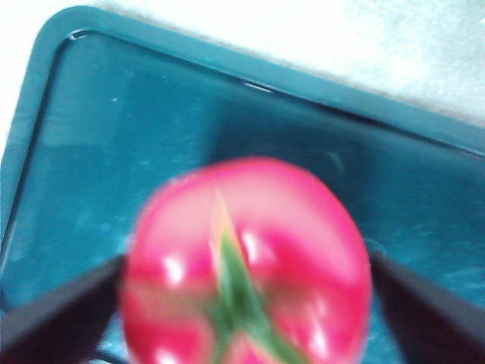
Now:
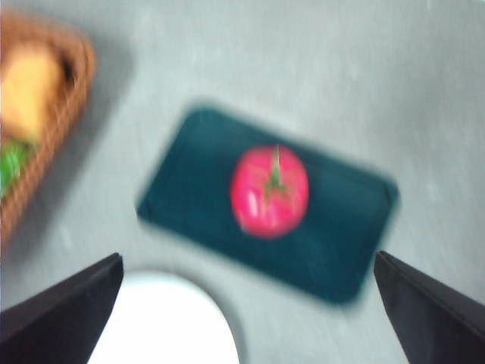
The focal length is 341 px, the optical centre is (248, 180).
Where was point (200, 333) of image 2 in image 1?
out of view
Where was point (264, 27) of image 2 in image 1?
out of view
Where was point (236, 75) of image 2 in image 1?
out of view
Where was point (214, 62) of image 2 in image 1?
out of view
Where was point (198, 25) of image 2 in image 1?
out of view
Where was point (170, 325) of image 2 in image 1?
out of view
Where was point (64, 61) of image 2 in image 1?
out of view
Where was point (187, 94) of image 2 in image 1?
out of view
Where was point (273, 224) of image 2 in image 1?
out of view
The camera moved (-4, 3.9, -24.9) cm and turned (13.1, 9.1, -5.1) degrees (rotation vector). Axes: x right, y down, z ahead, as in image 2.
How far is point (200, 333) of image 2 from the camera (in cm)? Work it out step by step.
Same point in image 1: out of view, so can't triangulate
Depth by eye ≈ 35.8 cm
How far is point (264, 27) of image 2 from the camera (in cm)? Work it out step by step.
Same point in image 1: out of view, so can't triangulate
Depth by eye ≈ 42.5 cm
